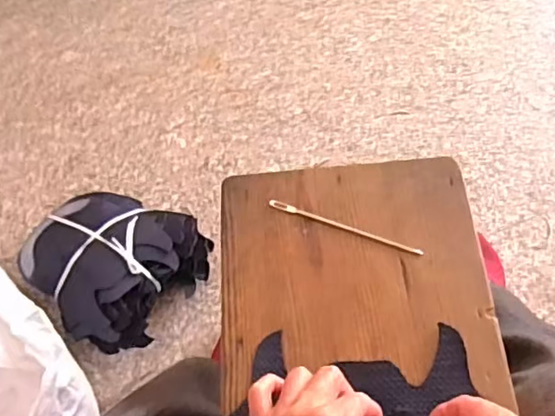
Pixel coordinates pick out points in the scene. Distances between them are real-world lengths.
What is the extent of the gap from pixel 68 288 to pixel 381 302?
1.917 ft

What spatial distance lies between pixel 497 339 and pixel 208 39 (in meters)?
0.950

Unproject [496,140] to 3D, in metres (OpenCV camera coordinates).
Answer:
(0.414, -0.127, 1.028)

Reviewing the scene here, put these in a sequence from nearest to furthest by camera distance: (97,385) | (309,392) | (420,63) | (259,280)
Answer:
(309,392)
(259,280)
(97,385)
(420,63)

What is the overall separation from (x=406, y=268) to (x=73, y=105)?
0.864 meters

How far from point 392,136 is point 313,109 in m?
0.163

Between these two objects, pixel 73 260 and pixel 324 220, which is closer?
pixel 324 220

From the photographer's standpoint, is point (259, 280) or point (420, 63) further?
point (420, 63)

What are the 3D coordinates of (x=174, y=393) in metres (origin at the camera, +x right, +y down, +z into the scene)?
(-0.096, 0.183, 0.586)

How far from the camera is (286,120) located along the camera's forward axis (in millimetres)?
1103

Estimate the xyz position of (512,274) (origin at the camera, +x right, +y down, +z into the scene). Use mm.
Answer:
(390, 110, 894)

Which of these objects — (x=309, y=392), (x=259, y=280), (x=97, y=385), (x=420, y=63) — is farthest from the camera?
(x=420, y=63)

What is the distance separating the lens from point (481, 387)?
1.415 feet

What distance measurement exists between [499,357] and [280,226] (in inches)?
8.77

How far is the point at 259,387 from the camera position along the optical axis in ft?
1.373

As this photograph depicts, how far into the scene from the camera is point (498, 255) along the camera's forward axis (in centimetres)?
91.3

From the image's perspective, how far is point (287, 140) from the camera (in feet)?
3.537

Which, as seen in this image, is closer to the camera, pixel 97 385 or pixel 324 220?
pixel 324 220

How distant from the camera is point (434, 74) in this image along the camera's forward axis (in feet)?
3.662

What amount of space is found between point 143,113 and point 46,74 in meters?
0.212

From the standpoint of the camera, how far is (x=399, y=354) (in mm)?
457

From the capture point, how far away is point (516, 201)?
95.8 cm

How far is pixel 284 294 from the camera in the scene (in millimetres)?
498
